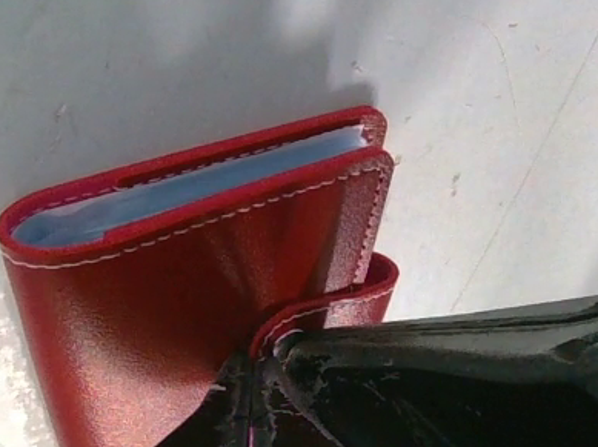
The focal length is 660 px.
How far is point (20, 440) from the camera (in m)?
0.149
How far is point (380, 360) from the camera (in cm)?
12.0
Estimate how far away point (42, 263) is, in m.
0.106
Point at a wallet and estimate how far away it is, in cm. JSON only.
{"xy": [192, 255], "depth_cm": 12.2}
